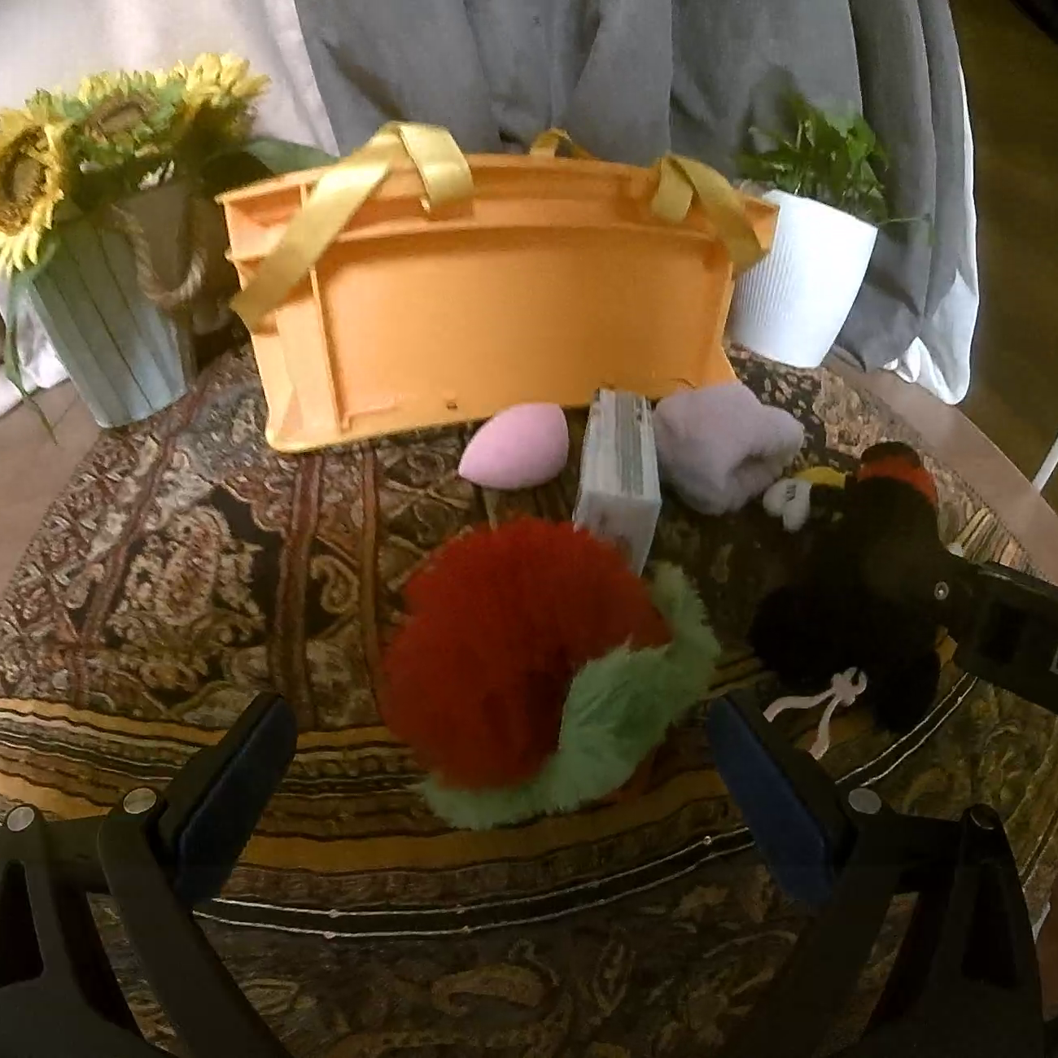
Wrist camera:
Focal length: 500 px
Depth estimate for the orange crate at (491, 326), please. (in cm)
roughly 23.3 cm
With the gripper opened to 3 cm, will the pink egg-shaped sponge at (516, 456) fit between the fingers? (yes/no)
no
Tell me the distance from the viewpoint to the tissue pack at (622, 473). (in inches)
roughly 6.4 in
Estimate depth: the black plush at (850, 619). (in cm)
roughly 14.7 cm
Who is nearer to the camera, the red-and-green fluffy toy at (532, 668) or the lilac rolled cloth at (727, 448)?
the red-and-green fluffy toy
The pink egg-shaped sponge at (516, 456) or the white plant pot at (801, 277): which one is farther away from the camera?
the white plant pot
